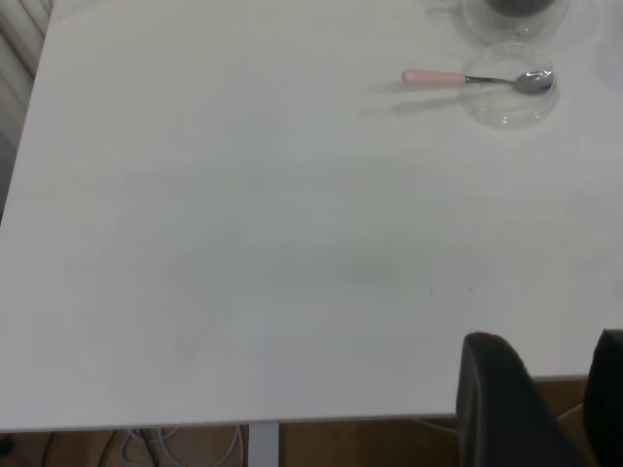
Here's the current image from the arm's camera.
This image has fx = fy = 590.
what's the real distance the spot at pixel (367, 164) to the spot at pixel (401, 441)
Measure in inches. Number only. Answer: 30.1
Is it the case that the spot at pixel (62, 18) lies farther from the camera than the spot at pixel (367, 164)? Answer: yep
How far away from the viewer does the spot at pixel (67, 249) sit, in inches? Number only. Answer: 20.9
I'm checking: the spot at pixel (220, 192) further than 8.8 inches from the camera? Answer: yep
What is the depth value of the spot at pixel (292, 51), in inches? Number only. Answer: 23.8
Tell me the distance from the viewpoint to the spot at pixel (401, 441). Measure in inches. Number only. Answer: 45.1
